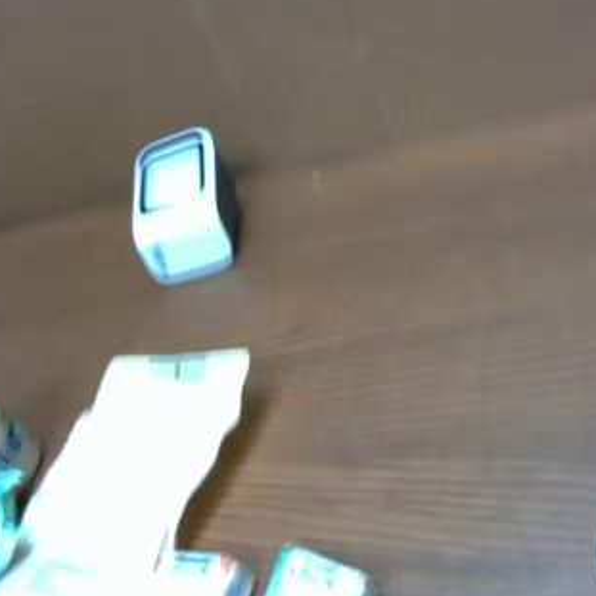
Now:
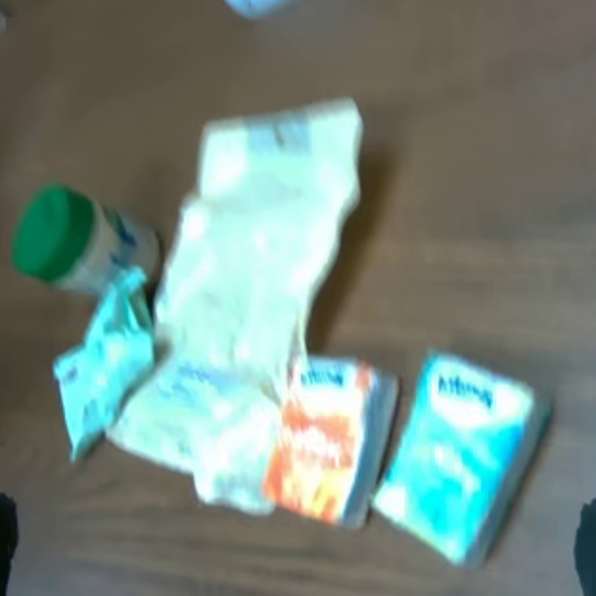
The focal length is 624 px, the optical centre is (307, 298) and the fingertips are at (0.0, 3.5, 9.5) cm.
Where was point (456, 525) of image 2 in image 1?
out of view
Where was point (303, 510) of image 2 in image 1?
out of view
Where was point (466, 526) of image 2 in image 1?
out of view
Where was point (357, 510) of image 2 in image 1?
out of view
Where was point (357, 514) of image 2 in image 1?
out of view
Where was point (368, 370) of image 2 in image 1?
[231, 563]
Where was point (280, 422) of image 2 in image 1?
out of view
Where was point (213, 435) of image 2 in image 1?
out of view
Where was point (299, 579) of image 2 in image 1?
out of view
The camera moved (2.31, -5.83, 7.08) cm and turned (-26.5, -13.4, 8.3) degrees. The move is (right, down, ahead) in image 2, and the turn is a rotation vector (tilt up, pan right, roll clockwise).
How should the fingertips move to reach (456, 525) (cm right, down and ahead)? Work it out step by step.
Match in image 1: out of view, so can't triangulate
Estimated depth ≈ 24.7 cm
Right of the camera = (x − centre x) × depth ÷ focal length = (456 − 307) × 24.7 ÷ 624 = 5.9 cm
Down from the camera = (y − centre y) × depth ÷ focal length = (525 − 298) × 24.7 ÷ 624 = 9.0 cm
From the fingertips = (right, down, depth) − fingertips = (5.9, 9.0, 24.7) − (0.0, 3.5, 9.5) = (5.9, 5.5, 15.2) cm
Between the fingers? no
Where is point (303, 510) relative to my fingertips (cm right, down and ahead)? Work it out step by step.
Match in image 1: out of view, so can't triangulate
Estimated depth ≈ 29.7 cm
Right of the camera = (x − centre x) × depth ÷ focal length = (303 − 307) × 29.7 ÷ 624 = -0.2 cm
Down from the camera = (y − centre y) × depth ÷ focal length = (510 − 298) × 29.7 ÷ 624 = 10.1 cm
From the fingertips = (right, down, depth) − fingertips = (-0.2, 10.1, 29.7) − (0.0, 3.5, 9.5) = (-0.2, 6.6, 20.2) cm
Between the fingers? no
